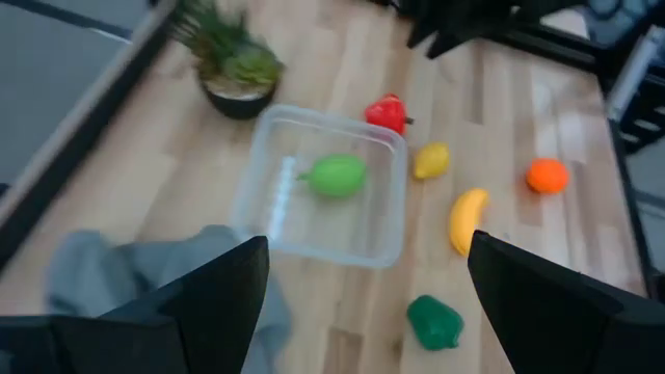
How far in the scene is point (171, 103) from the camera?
0.443m

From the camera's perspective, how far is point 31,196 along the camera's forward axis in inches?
13.51

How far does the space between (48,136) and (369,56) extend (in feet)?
4.453

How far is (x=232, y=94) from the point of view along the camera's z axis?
0.395 meters

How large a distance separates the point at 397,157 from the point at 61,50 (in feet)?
5.818

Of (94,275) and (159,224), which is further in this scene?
(159,224)

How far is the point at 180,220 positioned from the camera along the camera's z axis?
375 millimetres

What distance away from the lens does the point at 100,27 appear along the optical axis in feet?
5.148

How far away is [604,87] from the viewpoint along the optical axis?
639 mm

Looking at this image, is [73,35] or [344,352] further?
[73,35]

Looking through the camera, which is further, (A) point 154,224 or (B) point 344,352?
(A) point 154,224

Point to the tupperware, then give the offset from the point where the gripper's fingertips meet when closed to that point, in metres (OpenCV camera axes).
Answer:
(301, 231), offset (-0.050, 0.028, 0.286)

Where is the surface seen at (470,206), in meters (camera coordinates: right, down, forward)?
(0.167, 0.019, 0.418)

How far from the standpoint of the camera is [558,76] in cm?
62.9

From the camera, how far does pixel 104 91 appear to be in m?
0.415

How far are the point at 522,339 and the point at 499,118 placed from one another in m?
0.537

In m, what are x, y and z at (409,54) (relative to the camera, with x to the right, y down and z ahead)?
(0.128, -0.235, 0.578)

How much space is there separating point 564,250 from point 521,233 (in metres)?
0.064
